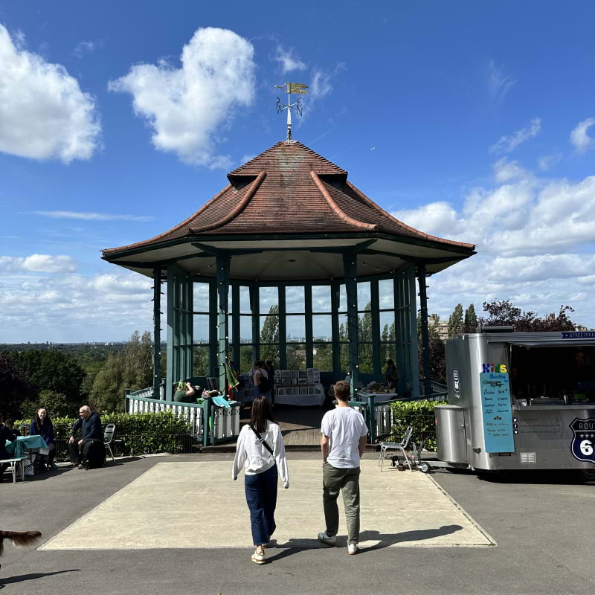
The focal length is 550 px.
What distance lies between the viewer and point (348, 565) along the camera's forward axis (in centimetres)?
503

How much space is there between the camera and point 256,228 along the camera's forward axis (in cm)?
1134

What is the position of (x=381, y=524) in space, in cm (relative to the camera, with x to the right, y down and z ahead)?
(97, 264, 636)

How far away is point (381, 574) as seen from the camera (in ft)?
15.8

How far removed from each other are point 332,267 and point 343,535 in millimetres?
10763

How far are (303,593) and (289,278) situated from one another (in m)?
13.3

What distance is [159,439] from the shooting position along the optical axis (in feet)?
36.3

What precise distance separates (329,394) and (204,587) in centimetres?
1152

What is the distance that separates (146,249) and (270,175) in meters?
4.05

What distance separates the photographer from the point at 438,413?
9.41 metres

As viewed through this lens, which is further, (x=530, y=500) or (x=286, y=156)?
(x=286, y=156)

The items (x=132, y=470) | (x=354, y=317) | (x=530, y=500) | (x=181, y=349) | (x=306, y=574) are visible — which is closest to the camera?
(x=306, y=574)

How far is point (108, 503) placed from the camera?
7484 millimetres

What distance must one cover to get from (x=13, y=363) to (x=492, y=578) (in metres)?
43.0

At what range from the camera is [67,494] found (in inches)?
319

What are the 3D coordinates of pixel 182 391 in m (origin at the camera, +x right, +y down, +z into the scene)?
(-2.59, 2.12, 12.34)

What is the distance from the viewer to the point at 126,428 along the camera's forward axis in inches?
431

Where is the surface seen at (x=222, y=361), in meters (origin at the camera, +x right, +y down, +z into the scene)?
(-1.58, 1.34, 11.44)

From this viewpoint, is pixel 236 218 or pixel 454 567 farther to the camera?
pixel 236 218

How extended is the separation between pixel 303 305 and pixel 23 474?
9669 mm

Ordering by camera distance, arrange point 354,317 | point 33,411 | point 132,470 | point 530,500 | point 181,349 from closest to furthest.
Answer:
point 530,500 → point 132,470 → point 354,317 → point 181,349 → point 33,411

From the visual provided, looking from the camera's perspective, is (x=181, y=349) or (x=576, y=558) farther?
(x=181, y=349)

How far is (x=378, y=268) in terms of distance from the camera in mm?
16031
